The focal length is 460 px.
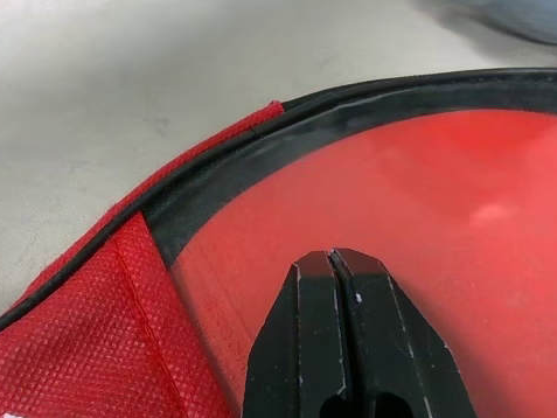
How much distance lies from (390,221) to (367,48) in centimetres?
9.3

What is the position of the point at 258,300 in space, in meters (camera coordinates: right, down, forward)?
(-0.004, 0.021, 0.104)

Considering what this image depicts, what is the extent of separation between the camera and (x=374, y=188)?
0.121 m

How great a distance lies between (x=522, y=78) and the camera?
0.451 ft

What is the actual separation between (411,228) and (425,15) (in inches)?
4.59

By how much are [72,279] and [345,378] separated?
73 millimetres

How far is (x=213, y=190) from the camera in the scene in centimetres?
12.2

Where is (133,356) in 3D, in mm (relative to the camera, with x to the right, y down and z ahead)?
(-31, 31, 97)

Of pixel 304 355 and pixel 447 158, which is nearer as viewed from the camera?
pixel 304 355

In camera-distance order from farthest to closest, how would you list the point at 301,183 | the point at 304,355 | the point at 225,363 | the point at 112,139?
the point at 112,139 > the point at 301,183 > the point at 225,363 > the point at 304,355

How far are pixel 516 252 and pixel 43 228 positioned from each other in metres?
0.128

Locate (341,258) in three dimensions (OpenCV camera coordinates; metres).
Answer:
(0.012, 0.010, 0.090)

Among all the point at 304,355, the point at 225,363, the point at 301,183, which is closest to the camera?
the point at 304,355

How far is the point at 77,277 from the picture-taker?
0.354 ft

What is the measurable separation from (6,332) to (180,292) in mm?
39

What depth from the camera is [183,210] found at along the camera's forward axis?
0.119 meters

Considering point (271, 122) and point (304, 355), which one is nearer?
point (304, 355)

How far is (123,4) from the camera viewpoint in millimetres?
197

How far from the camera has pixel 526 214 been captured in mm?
113

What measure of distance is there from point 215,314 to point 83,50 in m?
0.130

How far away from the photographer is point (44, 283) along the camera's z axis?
108 mm

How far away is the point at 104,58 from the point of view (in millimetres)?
177

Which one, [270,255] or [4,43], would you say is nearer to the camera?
[270,255]
